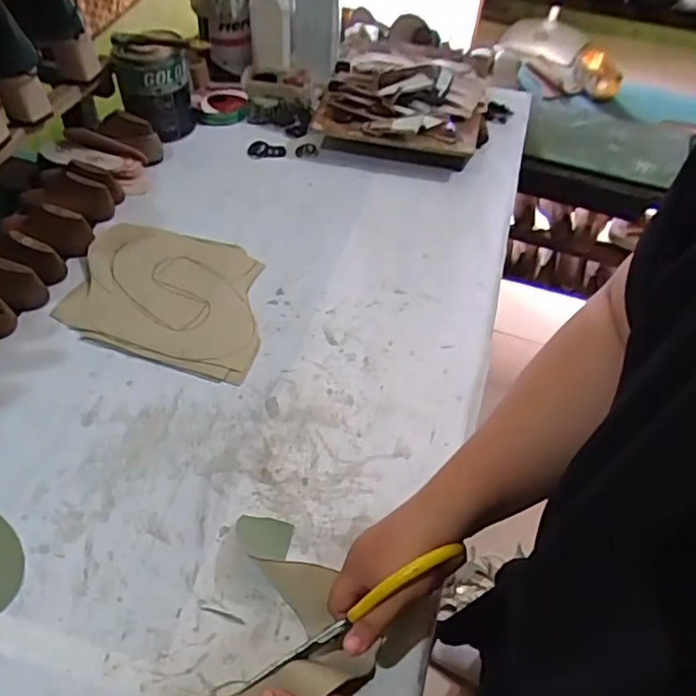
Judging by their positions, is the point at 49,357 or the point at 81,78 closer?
the point at 49,357

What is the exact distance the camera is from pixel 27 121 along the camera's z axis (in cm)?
83.9

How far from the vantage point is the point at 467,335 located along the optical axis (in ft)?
2.459

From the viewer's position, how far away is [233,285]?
780 mm

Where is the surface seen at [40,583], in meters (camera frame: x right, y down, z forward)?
(-0.277, 0.212, 0.508)

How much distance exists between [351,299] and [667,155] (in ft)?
2.964

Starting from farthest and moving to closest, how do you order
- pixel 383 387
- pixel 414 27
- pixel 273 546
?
pixel 414 27
pixel 383 387
pixel 273 546

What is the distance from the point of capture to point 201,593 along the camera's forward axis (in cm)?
51.0

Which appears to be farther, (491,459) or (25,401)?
(25,401)

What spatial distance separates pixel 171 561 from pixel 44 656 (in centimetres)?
12.6

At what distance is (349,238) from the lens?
86.4cm

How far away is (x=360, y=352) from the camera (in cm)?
72.6

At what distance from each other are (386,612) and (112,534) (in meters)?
0.277

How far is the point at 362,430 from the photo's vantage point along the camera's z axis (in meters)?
0.646

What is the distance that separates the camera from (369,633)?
428 millimetres

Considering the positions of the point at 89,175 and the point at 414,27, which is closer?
the point at 89,175

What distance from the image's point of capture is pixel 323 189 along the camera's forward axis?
0.932 m

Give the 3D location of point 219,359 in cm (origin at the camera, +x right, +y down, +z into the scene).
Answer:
(-15.0, 1.6, 69.5)

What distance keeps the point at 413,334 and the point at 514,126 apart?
0.549 m

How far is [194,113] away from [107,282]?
1.362 ft

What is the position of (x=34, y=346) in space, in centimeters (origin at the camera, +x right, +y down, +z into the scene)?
(-37.7, 0.1, 71.1)

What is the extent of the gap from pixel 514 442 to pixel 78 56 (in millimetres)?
838

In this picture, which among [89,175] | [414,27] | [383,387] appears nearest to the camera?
[383,387]
